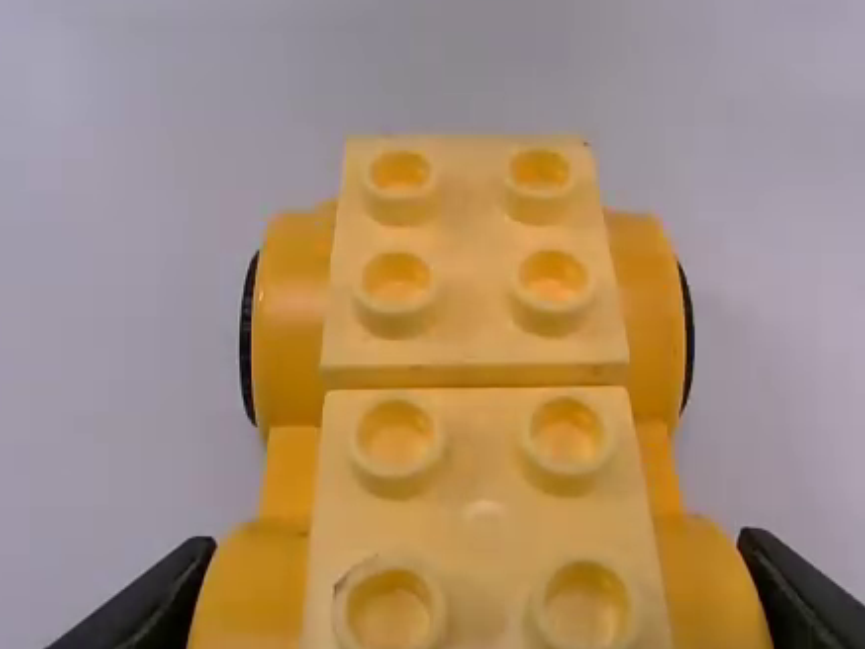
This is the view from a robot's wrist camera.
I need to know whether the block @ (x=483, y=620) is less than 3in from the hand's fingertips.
yes
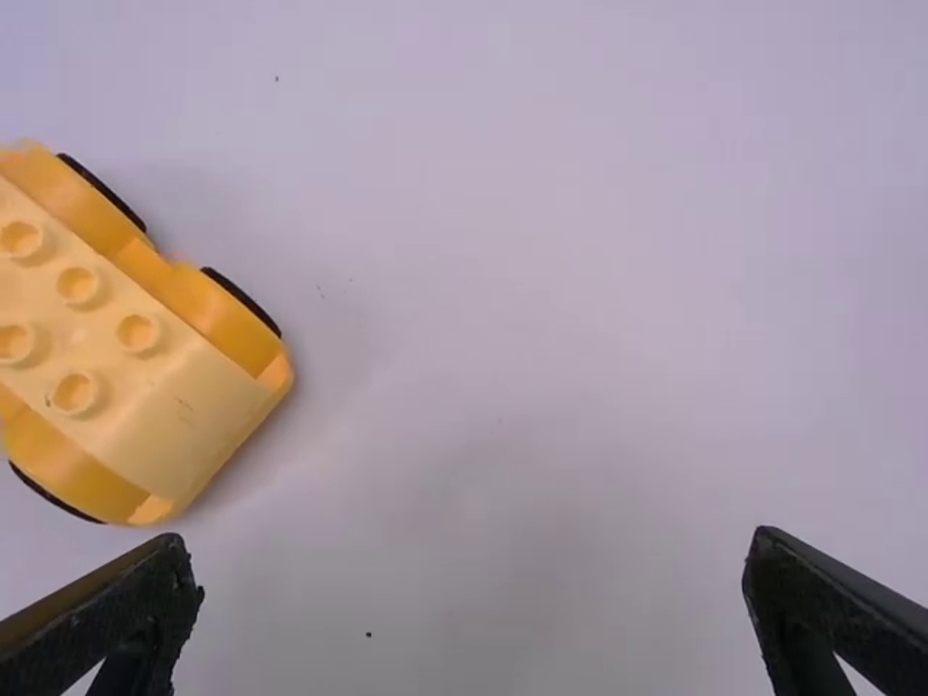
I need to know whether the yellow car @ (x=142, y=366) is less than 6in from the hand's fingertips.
yes
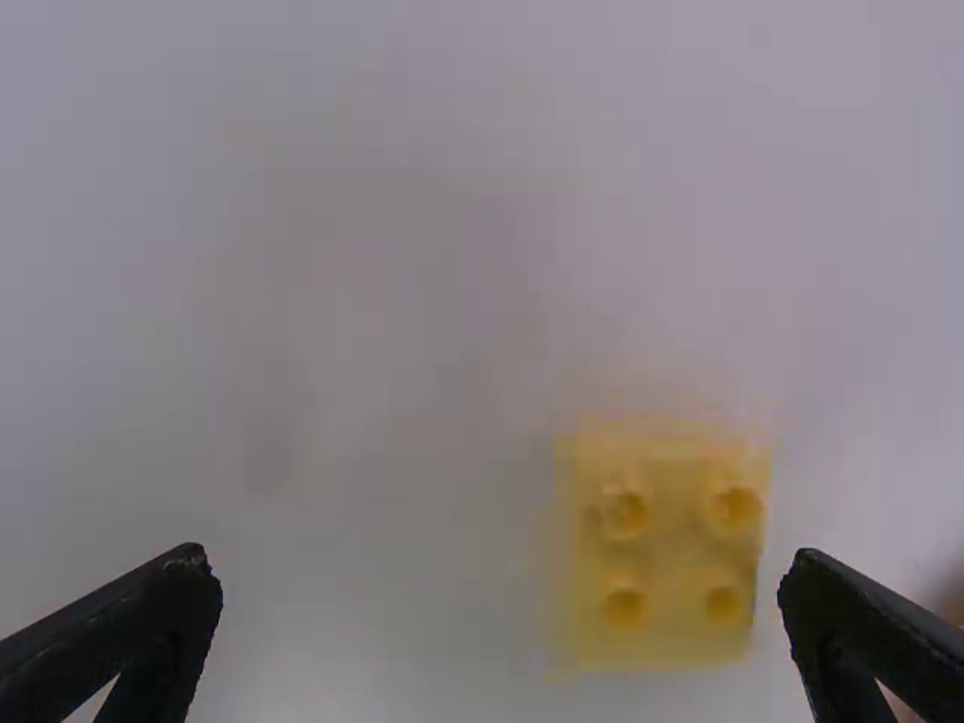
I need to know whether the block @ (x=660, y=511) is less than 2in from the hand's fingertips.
yes
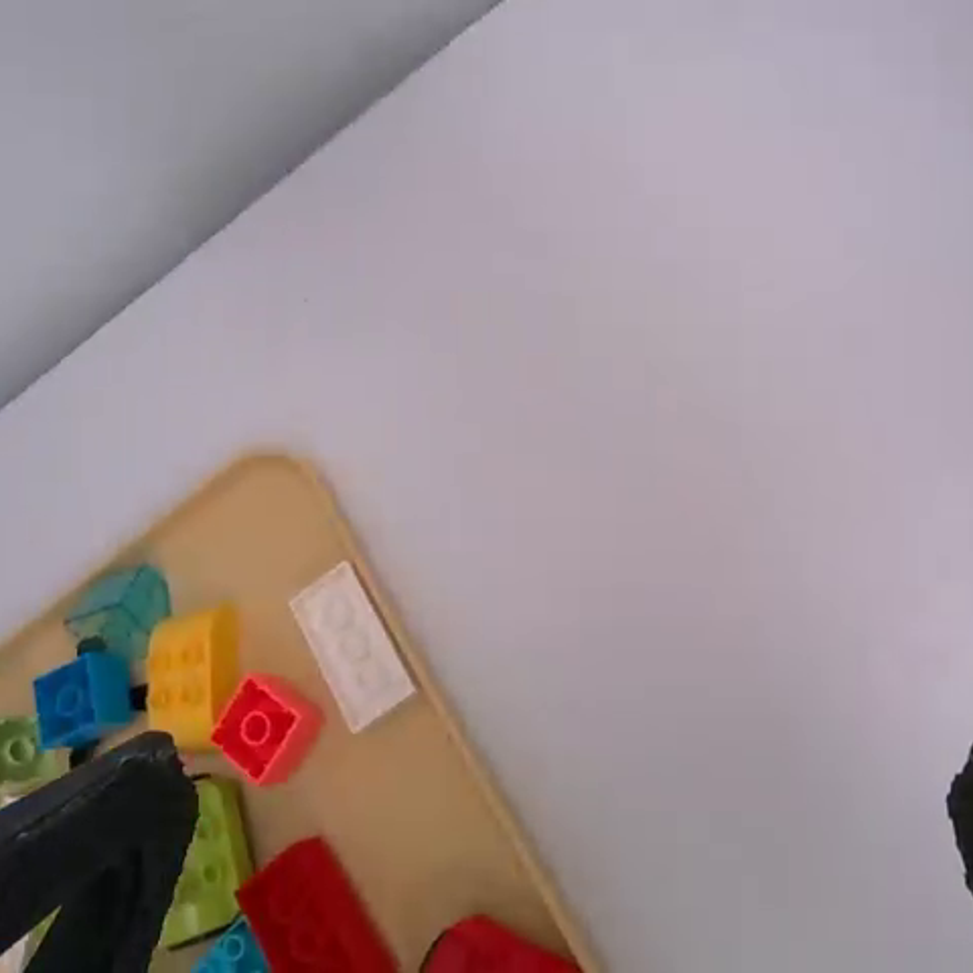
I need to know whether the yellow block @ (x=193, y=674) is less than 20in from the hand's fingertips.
yes
